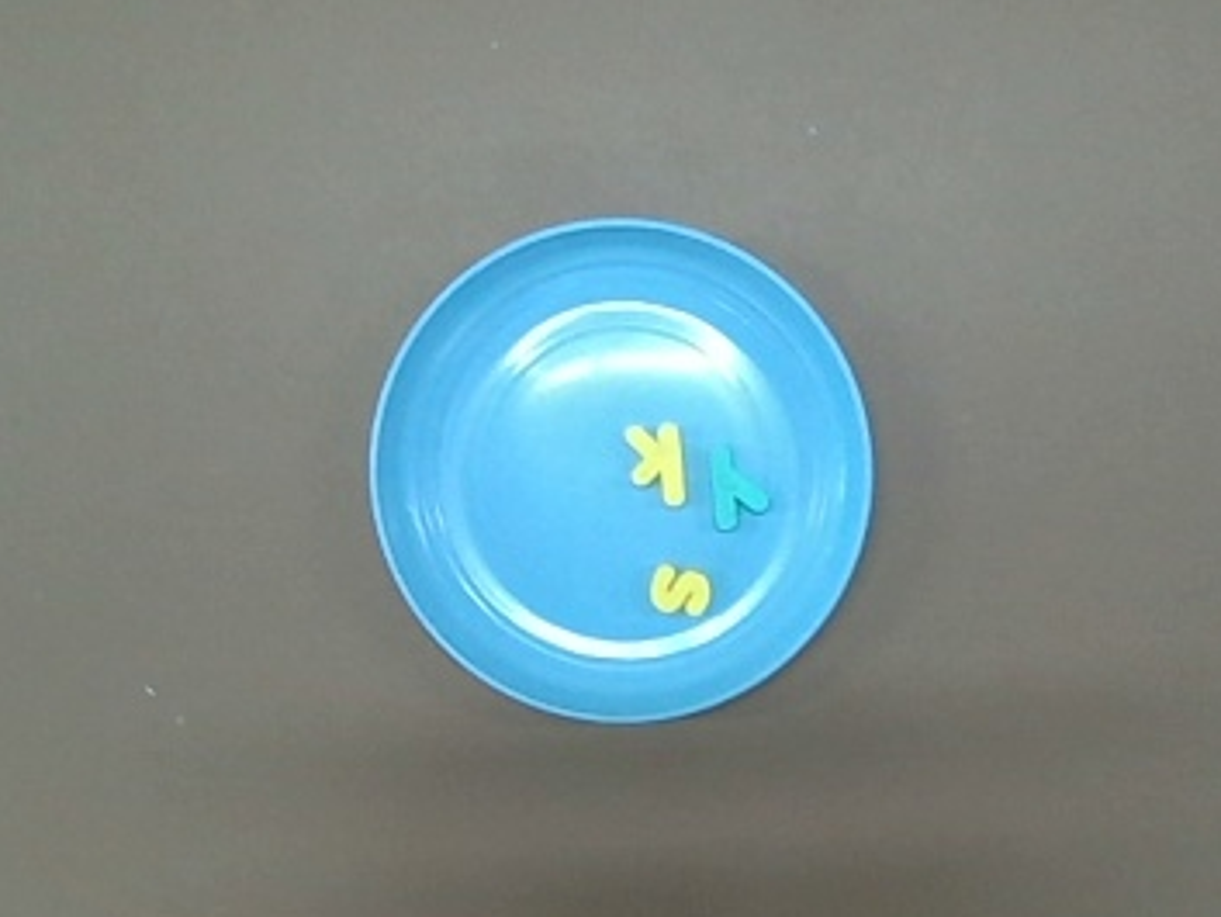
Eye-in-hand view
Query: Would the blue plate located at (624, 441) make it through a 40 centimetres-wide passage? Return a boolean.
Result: true
